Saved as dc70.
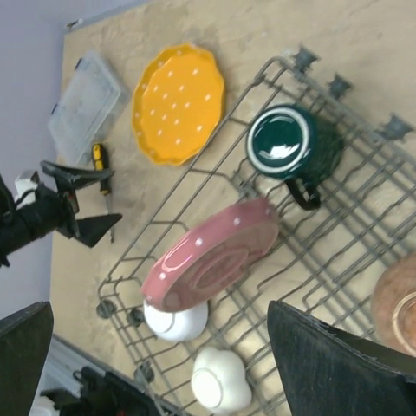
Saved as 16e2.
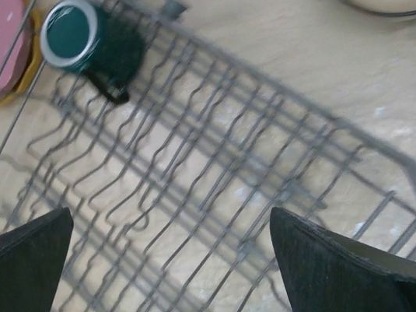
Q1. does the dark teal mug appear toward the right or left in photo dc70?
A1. right

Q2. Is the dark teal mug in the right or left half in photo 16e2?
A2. left

